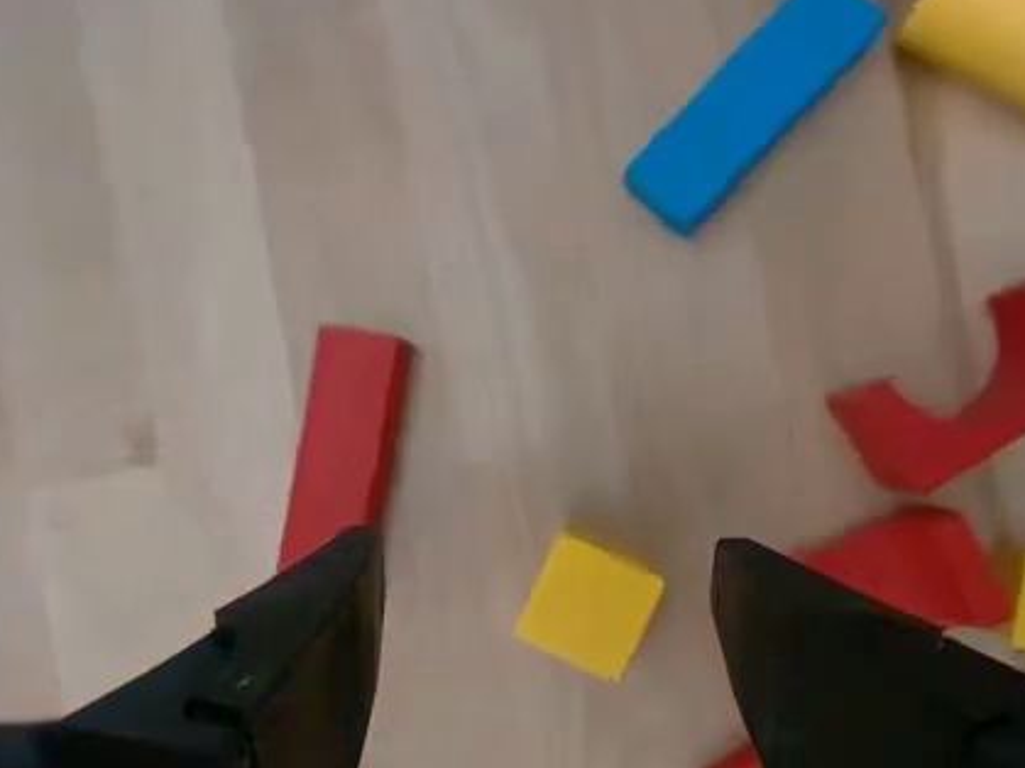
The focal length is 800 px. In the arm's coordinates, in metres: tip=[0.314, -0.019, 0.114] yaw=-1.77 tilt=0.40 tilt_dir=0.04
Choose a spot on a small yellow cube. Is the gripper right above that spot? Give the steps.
Small yellow cube: at (588, 607)
Spot straight below the gripper: (578, 519)
Gap right in the picture ≈ 0.002 m
Gap up in the picture ≈ -0.021 m
Picture right, in the arm's axes = (cos(yaw), sin(yaw)) = (cos(-1.77), sin(-1.77)) = (-0.198, -0.980)
Picture up, in the arm's axes = (-sin(yaw), cos(yaw)) = (0.980, -0.198)
Move = gap right × picture right + gap up × picture up = 0.002 × (-0.198, -0.980) + (-0.021) × (0.980, -0.198) = (-0.021, 0.002) m
New position = tip + move = (0.314, -0.019) + (-0.021, 0.002) = (0.293, -0.017) m
Distance to move = √((-0.021)² + 0.002²) = 0.021 m
Lined up (within 0.02 m)? 0.021 ≥ 0.02, so no
